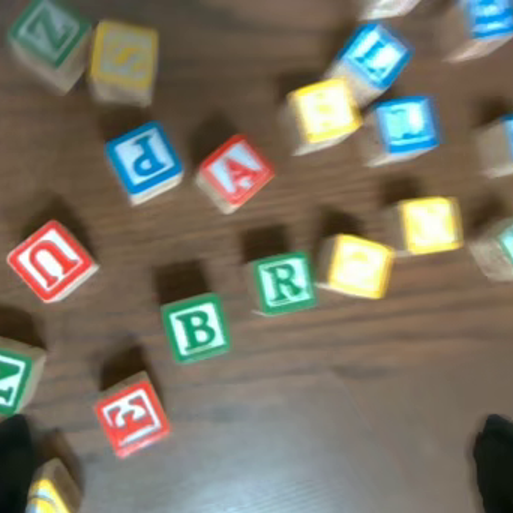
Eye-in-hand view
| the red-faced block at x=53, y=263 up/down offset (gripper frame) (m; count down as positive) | 0.029 |
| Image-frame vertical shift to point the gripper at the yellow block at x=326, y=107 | up |
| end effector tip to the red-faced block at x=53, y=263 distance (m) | 0.175 |
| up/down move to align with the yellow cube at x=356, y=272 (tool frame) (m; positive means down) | 0.046 |
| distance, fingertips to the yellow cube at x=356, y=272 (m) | 0.184 |
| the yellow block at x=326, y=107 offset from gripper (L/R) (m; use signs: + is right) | 0.041 |
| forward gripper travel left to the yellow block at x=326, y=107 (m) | 0.207 |
